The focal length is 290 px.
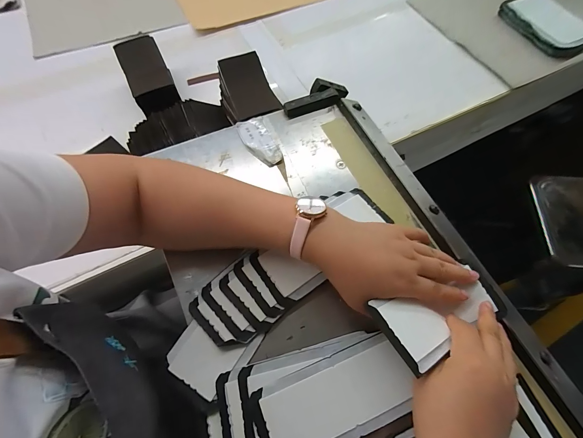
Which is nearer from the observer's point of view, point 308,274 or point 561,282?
point 308,274

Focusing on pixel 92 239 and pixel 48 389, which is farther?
pixel 92 239

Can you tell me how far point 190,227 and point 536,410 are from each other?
371mm

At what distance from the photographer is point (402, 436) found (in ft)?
0.809

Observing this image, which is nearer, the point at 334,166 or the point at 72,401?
the point at 72,401

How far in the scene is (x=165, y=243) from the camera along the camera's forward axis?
30.8cm

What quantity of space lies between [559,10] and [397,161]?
67.7 cm

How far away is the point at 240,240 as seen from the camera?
294 mm

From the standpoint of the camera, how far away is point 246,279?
30.1 cm

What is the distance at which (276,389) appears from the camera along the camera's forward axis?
0.260 m

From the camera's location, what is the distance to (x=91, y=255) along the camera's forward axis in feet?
1.421

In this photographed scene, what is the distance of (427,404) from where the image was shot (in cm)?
21.8

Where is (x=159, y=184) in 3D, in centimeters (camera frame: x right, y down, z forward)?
(-12.3, -3.2, 27.6)

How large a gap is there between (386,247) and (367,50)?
61.9cm

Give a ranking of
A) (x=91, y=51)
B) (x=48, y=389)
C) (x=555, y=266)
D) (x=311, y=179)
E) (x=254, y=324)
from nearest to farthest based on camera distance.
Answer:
(x=48, y=389) → (x=254, y=324) → (x=311, y=179) → (x=91, y=51) → (x=555, y=266)

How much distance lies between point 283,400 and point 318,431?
0.126 ft

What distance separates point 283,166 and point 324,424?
28.2 cm

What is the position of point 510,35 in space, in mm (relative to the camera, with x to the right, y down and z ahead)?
(525, -439, 688)

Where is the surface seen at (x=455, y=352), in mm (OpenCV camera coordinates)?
(136, 111, 232)

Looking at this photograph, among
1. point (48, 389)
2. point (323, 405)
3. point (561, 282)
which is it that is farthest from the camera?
point (561, 282)

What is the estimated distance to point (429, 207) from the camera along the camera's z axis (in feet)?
1.132

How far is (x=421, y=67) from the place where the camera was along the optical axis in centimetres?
66.7

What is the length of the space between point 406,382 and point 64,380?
0.896 feet
